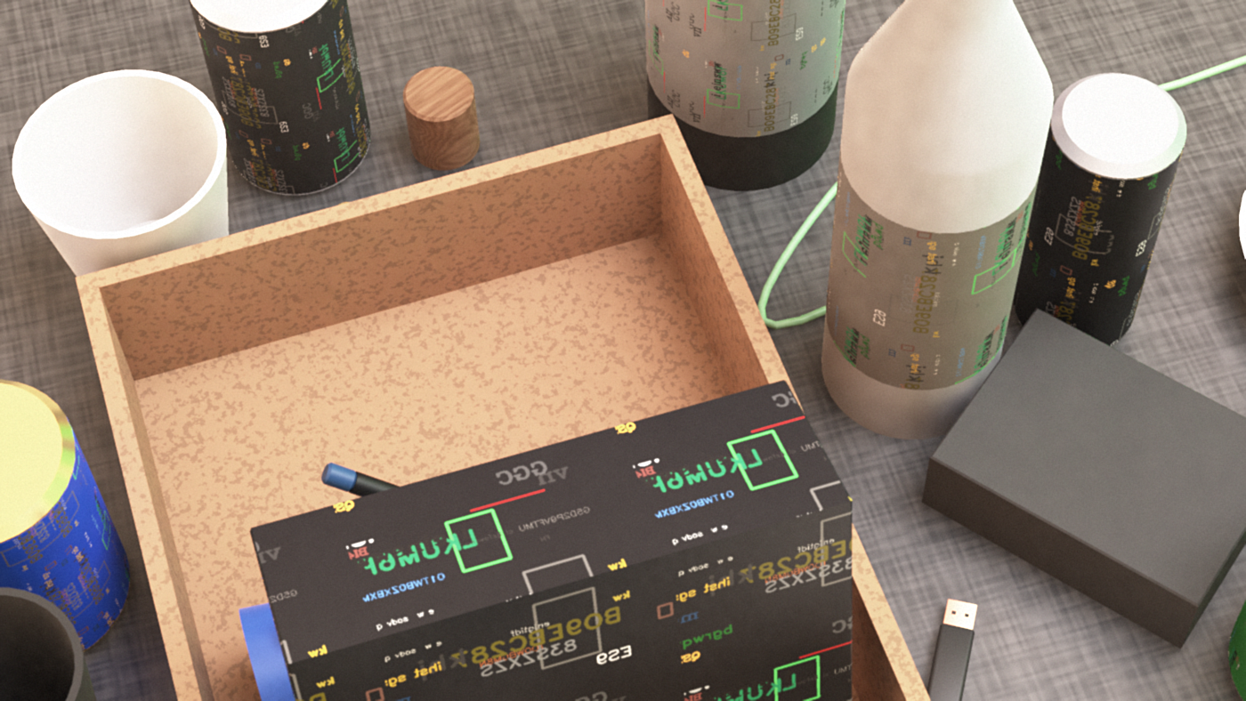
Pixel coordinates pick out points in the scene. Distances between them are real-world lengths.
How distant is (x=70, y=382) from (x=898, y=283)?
0.371 m

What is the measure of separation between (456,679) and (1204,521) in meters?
0.333

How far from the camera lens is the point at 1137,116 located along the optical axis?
0.905 metres

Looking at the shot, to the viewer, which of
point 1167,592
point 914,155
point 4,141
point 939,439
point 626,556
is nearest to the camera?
point 626,556

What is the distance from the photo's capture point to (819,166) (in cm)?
106.3

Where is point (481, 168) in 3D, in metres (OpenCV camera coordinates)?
(-0.060, -0.077, 0.973)

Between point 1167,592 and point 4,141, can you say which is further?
point 4,141

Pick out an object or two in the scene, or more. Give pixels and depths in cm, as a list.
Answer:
- box (1099, 476): 92.6 cm
- cup (124, 169): 102.4 cm

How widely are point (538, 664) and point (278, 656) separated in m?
0.146

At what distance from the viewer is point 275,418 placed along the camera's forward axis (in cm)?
99.2

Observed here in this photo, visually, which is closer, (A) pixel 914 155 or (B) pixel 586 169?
(A) pixel 914 155

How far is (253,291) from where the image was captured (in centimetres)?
97.9

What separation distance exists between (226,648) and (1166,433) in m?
0.392

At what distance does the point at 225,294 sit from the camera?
0.975 metres

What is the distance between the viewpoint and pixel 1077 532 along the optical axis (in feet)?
2.992

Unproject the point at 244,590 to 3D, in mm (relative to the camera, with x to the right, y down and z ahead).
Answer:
(-156, 99, 947)

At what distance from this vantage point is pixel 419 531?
75.3cm

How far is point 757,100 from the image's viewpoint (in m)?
1.001
